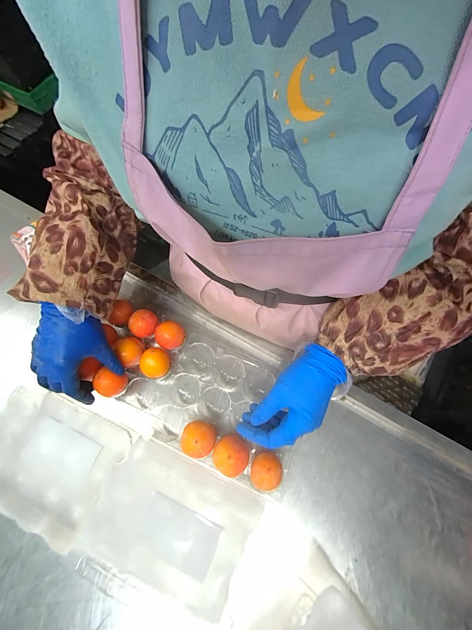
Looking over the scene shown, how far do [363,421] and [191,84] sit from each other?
41.0 centimetres

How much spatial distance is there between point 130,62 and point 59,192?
207 millimetres

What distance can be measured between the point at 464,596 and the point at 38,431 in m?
0.572

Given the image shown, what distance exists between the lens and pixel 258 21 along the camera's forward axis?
0.389 ft

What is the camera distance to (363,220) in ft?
0.525

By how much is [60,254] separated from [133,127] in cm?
16.8

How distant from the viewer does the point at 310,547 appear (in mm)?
321

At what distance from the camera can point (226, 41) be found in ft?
0.418

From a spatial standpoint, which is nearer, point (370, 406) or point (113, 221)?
point (113, 221)

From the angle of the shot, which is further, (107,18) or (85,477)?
(85,477)

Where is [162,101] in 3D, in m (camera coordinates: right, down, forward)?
(-0.044, -0.127, 0.155)

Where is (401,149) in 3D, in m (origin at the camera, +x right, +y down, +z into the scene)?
(0.085, -0.085, 0.134)

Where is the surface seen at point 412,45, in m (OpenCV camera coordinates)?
(0.073, -0.112, 0.109)

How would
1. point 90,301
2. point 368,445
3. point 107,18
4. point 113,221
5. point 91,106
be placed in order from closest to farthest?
point 107,18 < point 91,106 < point 90,301 < point 113,221 < point 368,445

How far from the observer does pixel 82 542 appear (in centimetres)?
30.4

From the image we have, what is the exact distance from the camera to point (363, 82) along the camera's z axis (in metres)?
0.117

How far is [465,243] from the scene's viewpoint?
230 mm

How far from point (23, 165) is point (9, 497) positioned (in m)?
1.099

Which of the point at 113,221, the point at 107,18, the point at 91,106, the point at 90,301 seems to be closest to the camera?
the point at 107,18

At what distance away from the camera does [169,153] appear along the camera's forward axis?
0.174 meters

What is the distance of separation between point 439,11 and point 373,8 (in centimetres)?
2.5

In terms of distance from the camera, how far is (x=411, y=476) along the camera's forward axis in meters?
0.341
